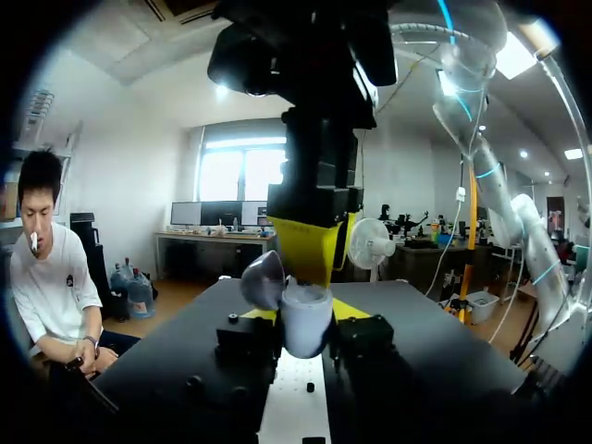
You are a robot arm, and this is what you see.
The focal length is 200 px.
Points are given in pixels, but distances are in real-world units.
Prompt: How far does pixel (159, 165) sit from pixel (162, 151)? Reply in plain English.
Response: About 0.22 m apart.

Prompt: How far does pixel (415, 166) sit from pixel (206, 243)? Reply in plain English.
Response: About 3.60 m apart.

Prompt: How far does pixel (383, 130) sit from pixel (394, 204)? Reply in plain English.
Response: About 1.21 m apart.

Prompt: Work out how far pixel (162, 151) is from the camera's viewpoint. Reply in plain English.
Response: Looks like 2.20 m.

